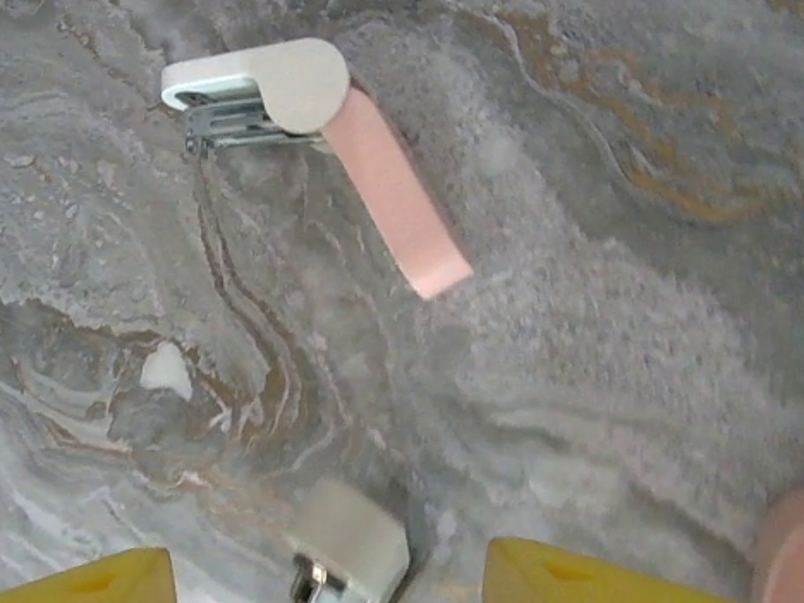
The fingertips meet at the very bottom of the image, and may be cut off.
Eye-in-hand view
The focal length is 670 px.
Q: How far must I translate sideways so my jaws align with the tiny pale pink stapler in inches? Return JSON. Positive means left.
A: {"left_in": 0.4}
Q: Need depth of the tiny pale pink stapler from the camera. (in inches) Return JSON.
A: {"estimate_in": 7.3}
Q: Along the gripper frame's vertical axis, how far is the tiny pale pink stapler from where the gripper points in inches? Return JSON. Use signs: + is up.
A: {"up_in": 2.0}
